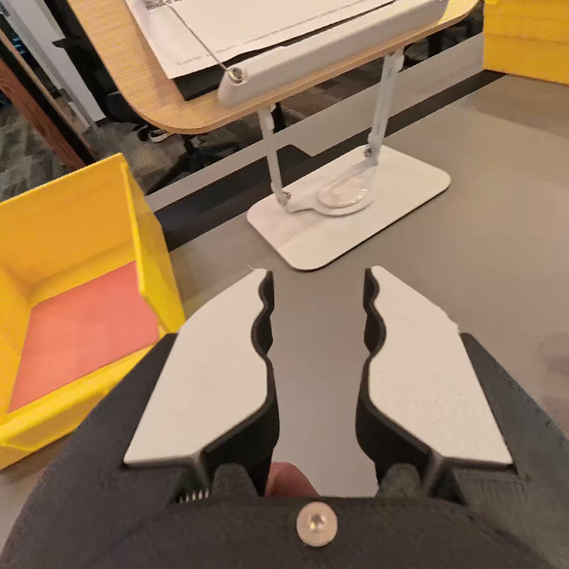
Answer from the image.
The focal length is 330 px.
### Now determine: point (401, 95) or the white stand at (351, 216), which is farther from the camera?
point (401, 95)

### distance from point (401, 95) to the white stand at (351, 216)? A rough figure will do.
about 13 in

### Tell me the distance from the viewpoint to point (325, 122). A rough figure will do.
about 23 in

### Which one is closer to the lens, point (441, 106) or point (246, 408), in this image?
point (246, 408)

